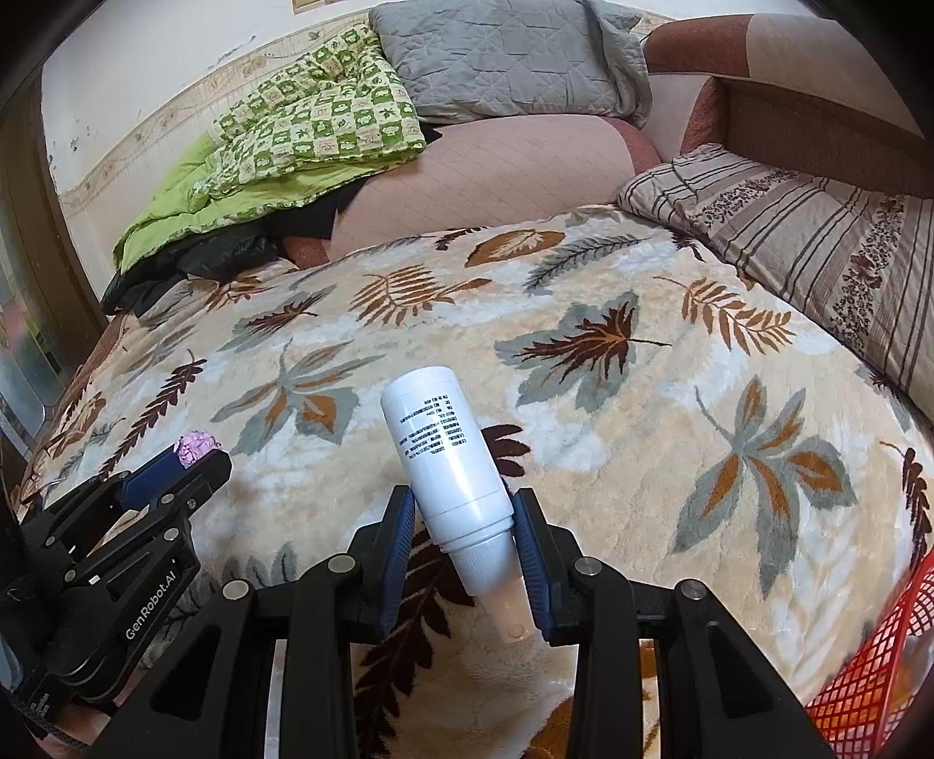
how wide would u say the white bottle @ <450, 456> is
28 millimeters wide.
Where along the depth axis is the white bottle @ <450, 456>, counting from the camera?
112 millimeters from the camera.
